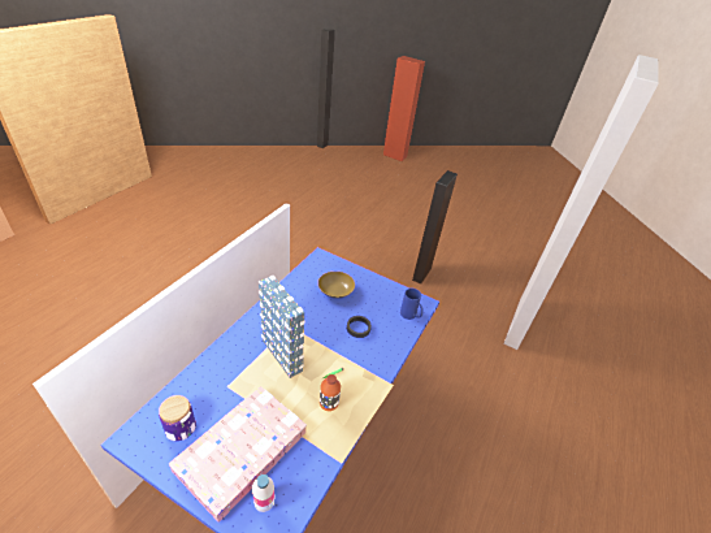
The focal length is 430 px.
How far apart, point to point, are the spot at <178, 456> and the spot at <284, 424>?
[A] 0.55 m [B] 0.29 m
Answer: [B] 0.29 m
The spot at <354, 282> vs the box located at <238, 451>, which is nearer the lens?
[A] the spot at <354, 282> [B] the box located at <238, 451>
Answer: [B] the box located at <238, 451>
How far back from the lens is the spot at <299, 446>?
[A] 1.30 m [B] 0.32 m [C] 0.64 m [D] 0.16 m
Answer: [A] 1.30 m
Is the mug located at <411, 304> or the spot at <178, 456> the nearer one?
[A] the spot at <178, 456> [B] the mug located at <411, 304>
Answer: [A] the spot at <178, 456>
Find the depth of the spot at <462, 419>.
[A] 0.23 m [B] 2.16 m [C] 0.49 m [D] 1.03 m
Answer: [B] 2.16 m
